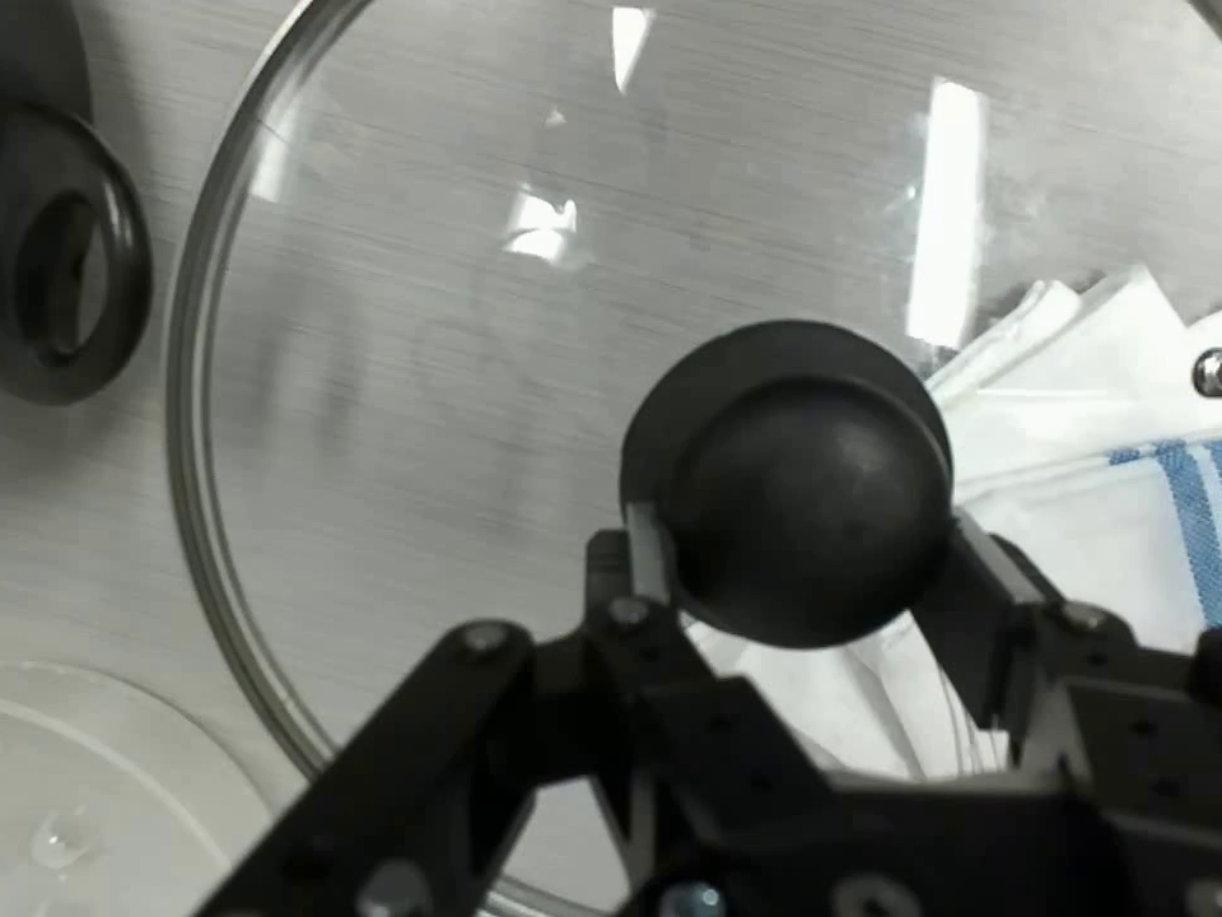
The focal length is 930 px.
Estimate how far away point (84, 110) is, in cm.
33.5
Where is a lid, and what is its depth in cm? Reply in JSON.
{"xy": [536, 189], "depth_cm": 34.1}
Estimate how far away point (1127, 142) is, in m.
0.317
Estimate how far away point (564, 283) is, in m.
0.348
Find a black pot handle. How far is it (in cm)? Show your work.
Pixel: (61, 186)
Edge pixels: (59, 404), (68, 115)
Apparent size = sqrt((68 - 59)^2 + (404 - 115)^2) = 289 px
Actual size ≈ 7.8 cm
Distance from the camera = focal length * actual size / apparent size = 930 * 7.8 / 289 = 25.1 cm
